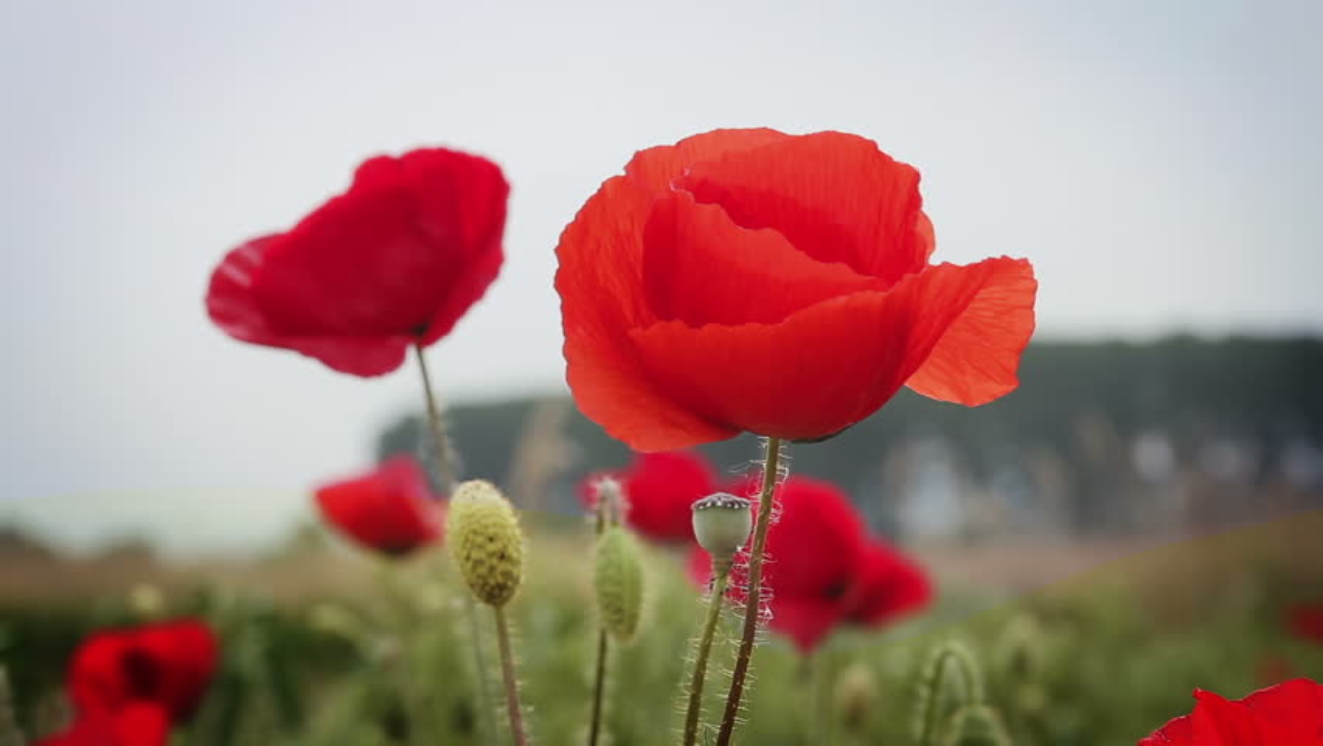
Give me the range from the camera to the green seed pod located at column 485, row 541. No need to be exact.

The camera sees the green seed pod located at column 485, row 541 at a depth of 260 millimeters.

Could you tell me the width of the green seed pod located at column 485, row 541? No need to be exact.

From the image, the width of the green seed pod located at column 485, row 541 is estimated at 11 millimeters.

Along its longest axis, how long is the red flower in field located at column 775, row 292? No need to be exact.

Measured along its longest side, the red flower in field located at column 775, row 292 is about 68 millimeters.

Please estimate the real-world length of the green seed pod located at column 485, row 541, taking its longest visible dimension. No need to be exact.

Tip to tip, the green seed pod located at column 485, row 541 measures about 19 millimeters.

